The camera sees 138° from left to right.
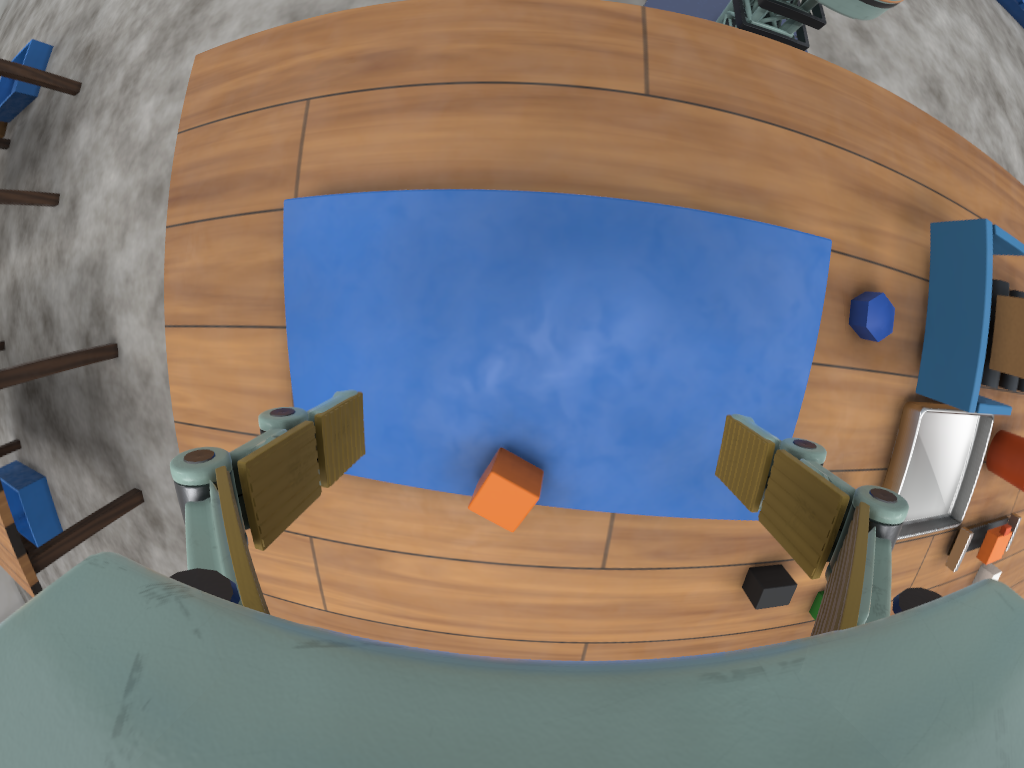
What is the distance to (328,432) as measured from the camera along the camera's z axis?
0.531ft

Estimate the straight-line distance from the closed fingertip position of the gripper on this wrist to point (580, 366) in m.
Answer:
0.135

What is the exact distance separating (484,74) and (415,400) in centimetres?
30.8

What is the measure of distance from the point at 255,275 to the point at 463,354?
24.6cm

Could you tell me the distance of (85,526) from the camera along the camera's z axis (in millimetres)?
1019

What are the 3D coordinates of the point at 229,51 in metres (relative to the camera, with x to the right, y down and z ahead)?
(-0.335, -0.394, 0.316)

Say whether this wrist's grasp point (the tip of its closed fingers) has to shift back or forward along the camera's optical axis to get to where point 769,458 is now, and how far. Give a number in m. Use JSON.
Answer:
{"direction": "back", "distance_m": 0.047}

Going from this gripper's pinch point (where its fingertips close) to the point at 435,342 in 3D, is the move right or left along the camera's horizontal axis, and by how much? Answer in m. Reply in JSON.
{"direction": "left", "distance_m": 0.076}

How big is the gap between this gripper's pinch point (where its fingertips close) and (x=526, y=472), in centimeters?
14.7

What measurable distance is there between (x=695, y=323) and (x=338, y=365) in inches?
11.69

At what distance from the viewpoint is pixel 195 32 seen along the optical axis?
3.089ft

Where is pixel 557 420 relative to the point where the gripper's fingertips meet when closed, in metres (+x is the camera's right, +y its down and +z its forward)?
(0.021, 0.005, 0.142)

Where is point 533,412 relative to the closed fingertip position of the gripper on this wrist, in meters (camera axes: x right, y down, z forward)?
(0.002, -0.002, 0.142)

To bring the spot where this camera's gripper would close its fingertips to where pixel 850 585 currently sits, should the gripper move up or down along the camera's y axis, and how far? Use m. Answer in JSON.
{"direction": "down", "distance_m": 0.017}

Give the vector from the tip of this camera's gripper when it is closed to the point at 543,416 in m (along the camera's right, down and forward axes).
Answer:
(0.010, 0.001, 0.142)

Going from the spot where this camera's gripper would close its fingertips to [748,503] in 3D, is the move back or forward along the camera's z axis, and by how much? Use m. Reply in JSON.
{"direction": "back", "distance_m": 0.039}

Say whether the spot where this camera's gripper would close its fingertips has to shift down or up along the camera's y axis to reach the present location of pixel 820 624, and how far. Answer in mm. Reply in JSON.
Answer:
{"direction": "down", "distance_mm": 34}

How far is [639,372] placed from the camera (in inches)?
12.49

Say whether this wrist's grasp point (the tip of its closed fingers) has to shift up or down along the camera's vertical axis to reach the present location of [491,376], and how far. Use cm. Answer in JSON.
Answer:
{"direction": "up", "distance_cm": 3.1}

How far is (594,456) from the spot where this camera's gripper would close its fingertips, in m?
0.160
